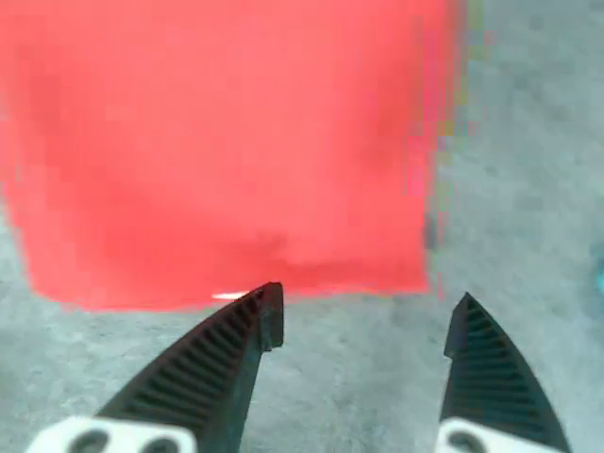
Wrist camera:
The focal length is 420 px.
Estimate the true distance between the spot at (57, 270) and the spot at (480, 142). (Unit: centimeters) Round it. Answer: 21
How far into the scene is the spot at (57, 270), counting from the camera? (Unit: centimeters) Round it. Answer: 22
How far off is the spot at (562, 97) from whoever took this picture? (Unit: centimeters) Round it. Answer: 17
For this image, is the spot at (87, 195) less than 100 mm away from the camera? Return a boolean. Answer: False
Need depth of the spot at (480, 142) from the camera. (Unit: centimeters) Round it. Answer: 18
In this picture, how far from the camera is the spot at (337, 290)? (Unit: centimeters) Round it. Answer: 22
